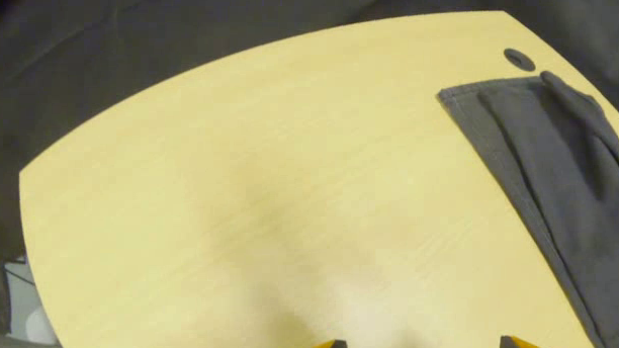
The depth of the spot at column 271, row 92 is 301 mm.
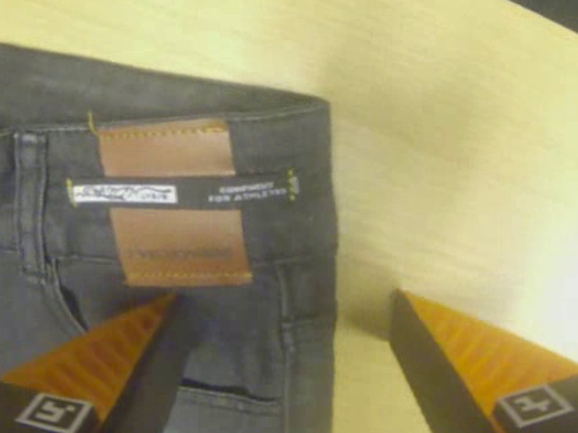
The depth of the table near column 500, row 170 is 143 mm.
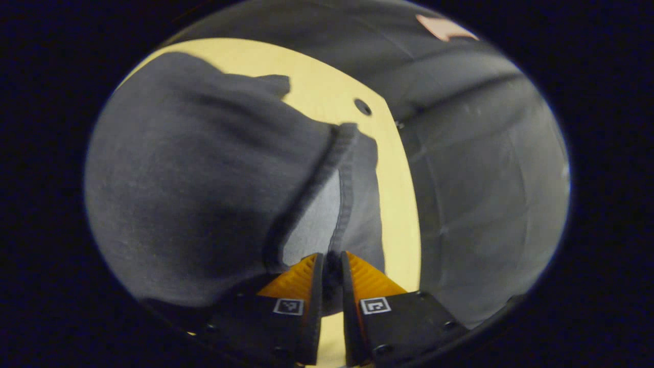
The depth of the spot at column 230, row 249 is 83 mm.
